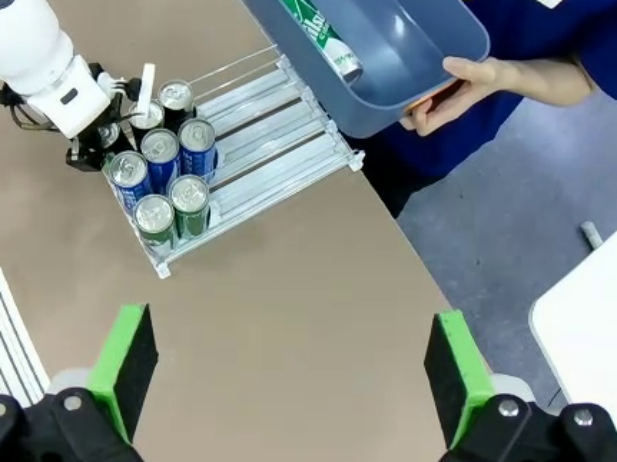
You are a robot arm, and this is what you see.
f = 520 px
gripper aperture needed for the green can located at [189, 193]? Answer in centimeters. Answer: about 4.6 centimetres
